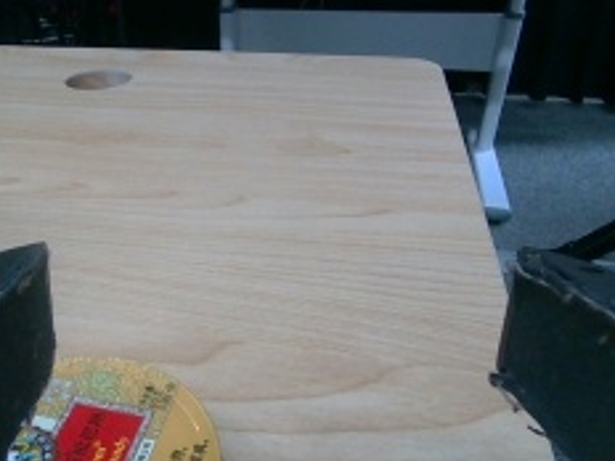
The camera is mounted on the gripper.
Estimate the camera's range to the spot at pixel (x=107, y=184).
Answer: I'd estimate 27.7 cm.
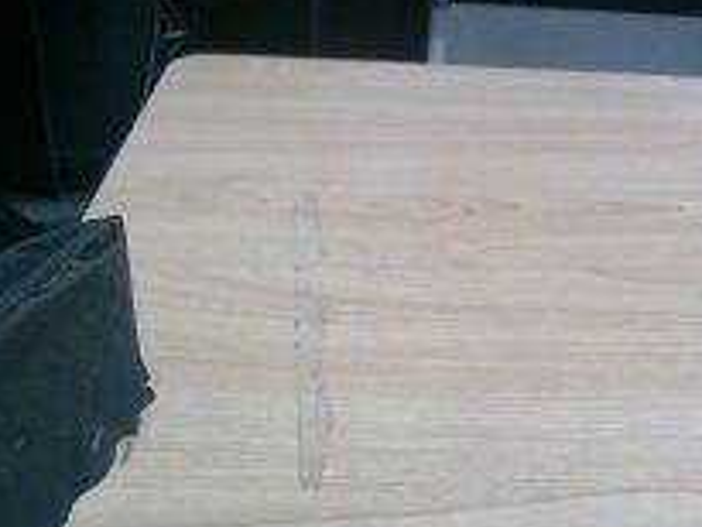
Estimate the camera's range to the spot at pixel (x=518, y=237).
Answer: I'd estimate 27.8 cm.
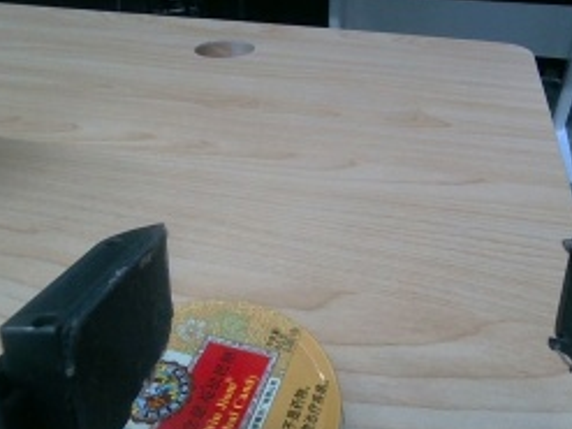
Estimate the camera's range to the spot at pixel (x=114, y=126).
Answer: I'd estimate 30.4 cm.
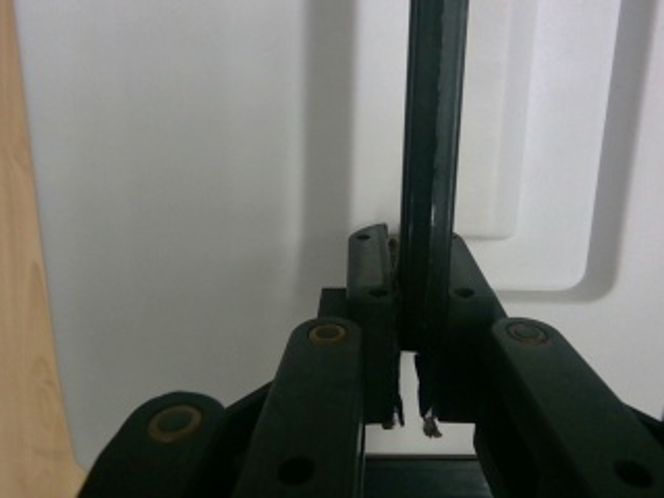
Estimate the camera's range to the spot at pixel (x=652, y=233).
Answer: I'd estimate 16.2 cm.
